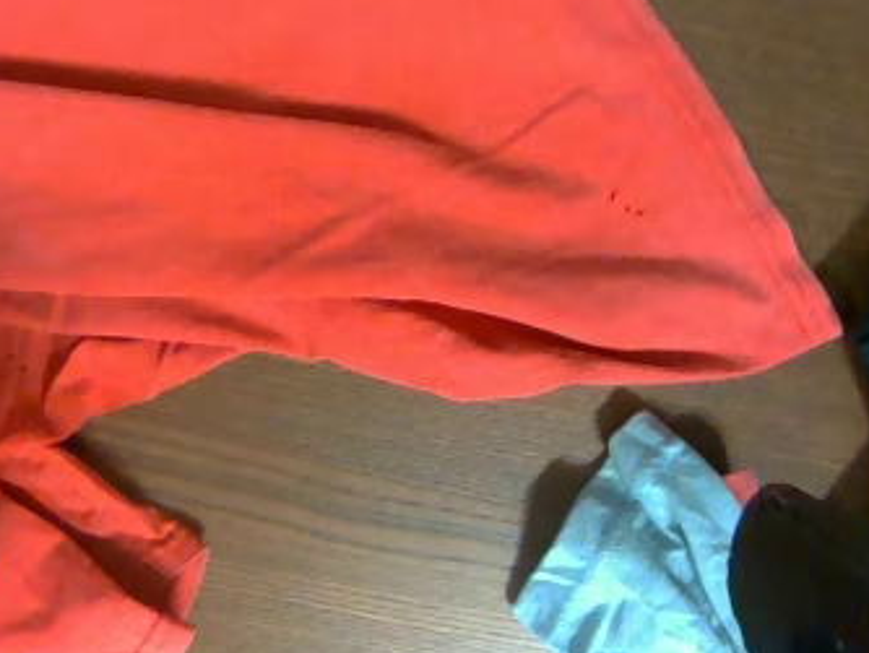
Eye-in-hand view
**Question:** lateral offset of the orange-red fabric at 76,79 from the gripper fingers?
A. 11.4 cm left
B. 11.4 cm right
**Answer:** A.

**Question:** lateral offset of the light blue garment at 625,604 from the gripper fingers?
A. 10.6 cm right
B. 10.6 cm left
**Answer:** A.

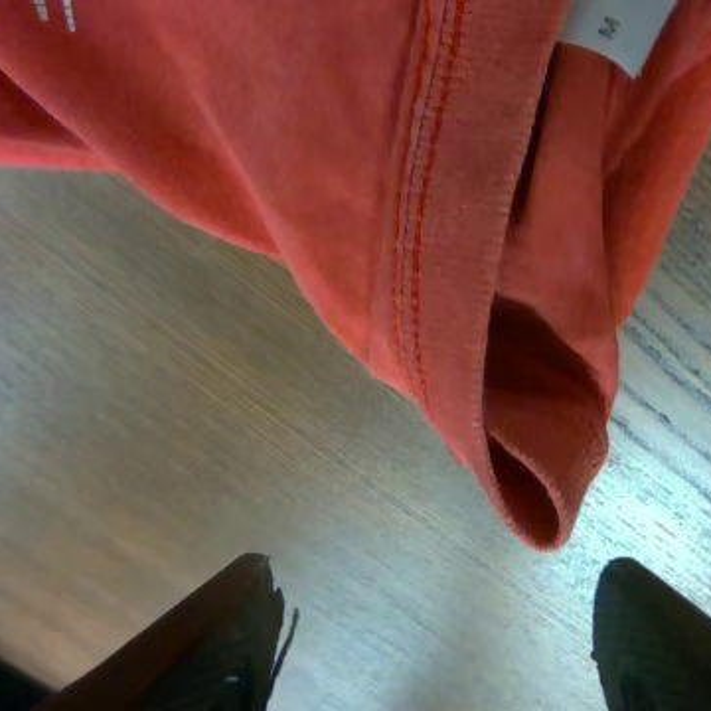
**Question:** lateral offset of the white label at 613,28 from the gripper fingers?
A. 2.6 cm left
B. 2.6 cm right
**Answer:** B.

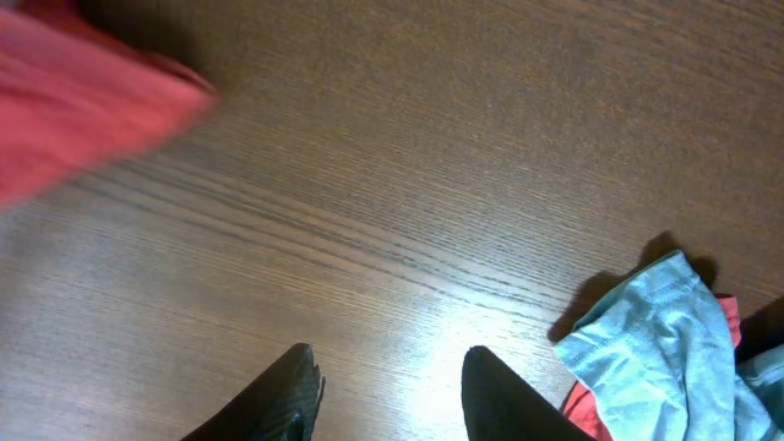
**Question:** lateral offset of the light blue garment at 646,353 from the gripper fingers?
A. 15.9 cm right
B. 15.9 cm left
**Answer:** A.

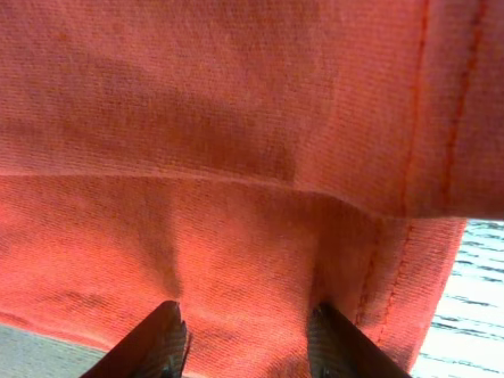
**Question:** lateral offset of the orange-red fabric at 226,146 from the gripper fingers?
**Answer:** 0.4 cm left.

